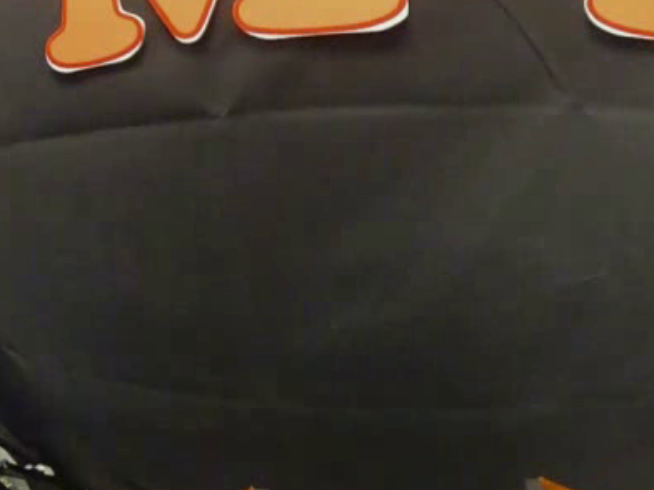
How far off is the black cloth wall near 401,244 from whoever took this picture? Answer in millimetres. Leave out the unit. -> 526
The spot at 149,284 is how far from the camera? Answer in millimetres. Leave out the unit. -> 618
Using depth, how far is the black cloth wall near 401,244 from the spot at 611,57? Answer in millimetres. Leave out the unit. -> 285
Distance from the spot at 381,364 to the spot at 59,247? Answer in millimetres. Leave out the unit. -> 426
distance from camera to the spot at 611,57? Answer in millimetres. Leave out the unit. -> 411
From the camera, how far is the spot at 209,139? Answer in millimetres. Leave out the unit. -> 518
Depth comparison between the spot at 59,247 and the spot at 359,212: which is farther? -> spot at 59,247
